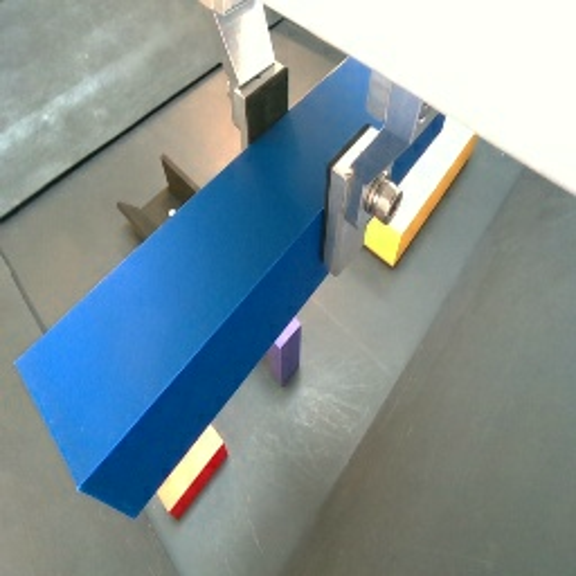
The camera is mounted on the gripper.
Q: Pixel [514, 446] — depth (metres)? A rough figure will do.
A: 0.25
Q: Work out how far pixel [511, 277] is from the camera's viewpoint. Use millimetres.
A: 379
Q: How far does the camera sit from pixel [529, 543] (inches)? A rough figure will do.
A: 8
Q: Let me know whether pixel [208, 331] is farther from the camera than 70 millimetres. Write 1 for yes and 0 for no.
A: 1
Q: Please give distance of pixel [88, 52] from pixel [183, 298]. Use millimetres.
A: 627
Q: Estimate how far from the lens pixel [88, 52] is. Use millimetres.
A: 575
